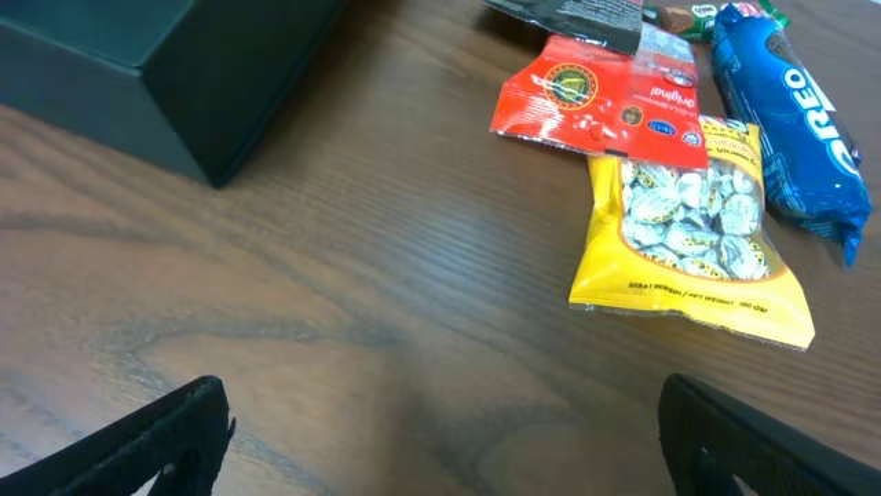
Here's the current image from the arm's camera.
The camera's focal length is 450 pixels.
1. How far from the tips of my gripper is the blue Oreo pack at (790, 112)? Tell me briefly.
Roughly 0.296 metres.
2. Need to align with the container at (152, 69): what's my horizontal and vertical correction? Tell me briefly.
That's 0.099 metres left and 0.063 metres up.
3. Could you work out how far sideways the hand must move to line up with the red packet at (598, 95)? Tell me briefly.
About 0.085 metres right, I think.
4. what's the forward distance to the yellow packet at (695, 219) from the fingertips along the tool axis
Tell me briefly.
Estimated 0.122 metres.
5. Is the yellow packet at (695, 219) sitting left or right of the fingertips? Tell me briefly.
Pretty sure it's right.
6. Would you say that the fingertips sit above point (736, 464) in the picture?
Yes.
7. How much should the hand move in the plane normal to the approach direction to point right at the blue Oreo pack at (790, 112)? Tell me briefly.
It's 0.211 metres right and 0.034 metres up.
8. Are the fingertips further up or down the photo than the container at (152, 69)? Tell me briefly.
In the photo, the fingertips appear further down.
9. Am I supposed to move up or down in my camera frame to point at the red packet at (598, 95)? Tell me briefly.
It's up.
